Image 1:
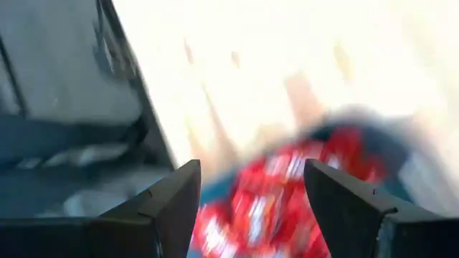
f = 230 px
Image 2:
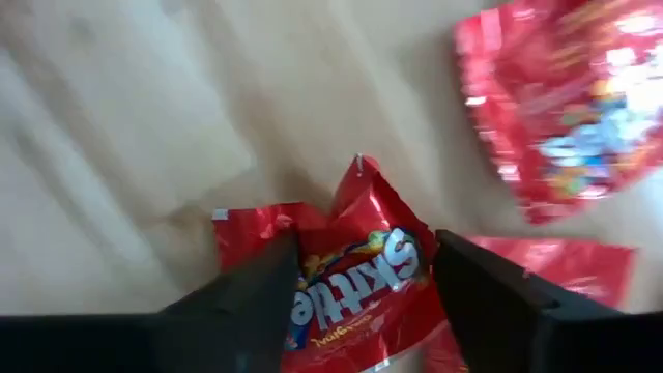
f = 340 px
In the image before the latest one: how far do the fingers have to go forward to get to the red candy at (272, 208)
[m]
Approx. 0.12 m.
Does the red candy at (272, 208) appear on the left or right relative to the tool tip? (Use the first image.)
right
